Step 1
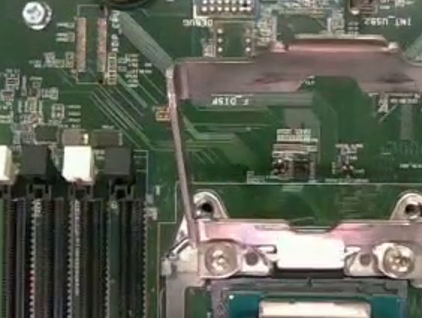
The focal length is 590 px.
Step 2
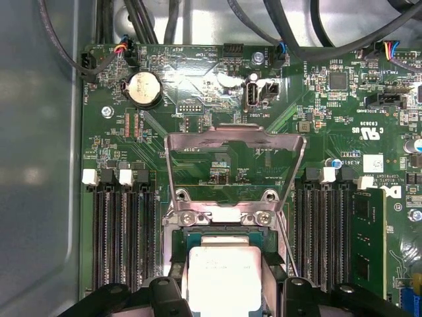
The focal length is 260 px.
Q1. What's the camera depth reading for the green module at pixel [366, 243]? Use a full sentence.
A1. The green module at pixel [366, 243] appears at a camera distance of 5.7 in.

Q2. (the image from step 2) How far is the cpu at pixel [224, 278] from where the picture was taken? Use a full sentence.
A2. Measured from the camera, the cpu at pixel [224, 278] is 5.8 in away.

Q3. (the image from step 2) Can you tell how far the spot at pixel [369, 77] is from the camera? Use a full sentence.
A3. In camera coordinates, the spot at pixel [369, 77] has a depth of 6.6 in.

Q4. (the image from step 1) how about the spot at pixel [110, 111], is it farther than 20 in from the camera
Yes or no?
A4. No

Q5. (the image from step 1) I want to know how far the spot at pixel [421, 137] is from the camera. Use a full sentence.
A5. The spot at pixel [421, 137] is at a depth of 6.2 in.

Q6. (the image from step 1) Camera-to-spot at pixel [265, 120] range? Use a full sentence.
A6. Measured from the camera, the spot at pixel [265, 120] is 6.3 in away.

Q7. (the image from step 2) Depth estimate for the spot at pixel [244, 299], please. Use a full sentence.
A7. The depth of the spot at pixel [244, 299] is 5.8 in.

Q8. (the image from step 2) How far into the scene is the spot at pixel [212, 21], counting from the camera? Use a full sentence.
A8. Seen from the camera, the spot at pixel [212, 21] lies at a depth of 7.1 in.

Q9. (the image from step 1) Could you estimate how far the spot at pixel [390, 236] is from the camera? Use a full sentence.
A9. The depth at the spot at pixel [390, 236] is 6.0 in.

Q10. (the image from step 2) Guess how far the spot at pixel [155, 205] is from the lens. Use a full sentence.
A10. The distance from the camera to the spot at pixel [155, 205] is 6.4 in.

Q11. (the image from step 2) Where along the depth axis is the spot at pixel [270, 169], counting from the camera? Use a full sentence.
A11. The camera sees the spot at pixel [270, 169] at a depth of 6.5 in.

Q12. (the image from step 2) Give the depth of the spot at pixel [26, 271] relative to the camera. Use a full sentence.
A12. The estimated depth of the spot at pixel [26, 271] from the camera is 4.7 in.

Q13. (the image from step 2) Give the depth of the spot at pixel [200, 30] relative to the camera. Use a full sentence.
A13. The depth at the spot at pixel [200, 30] is 7.1 in.

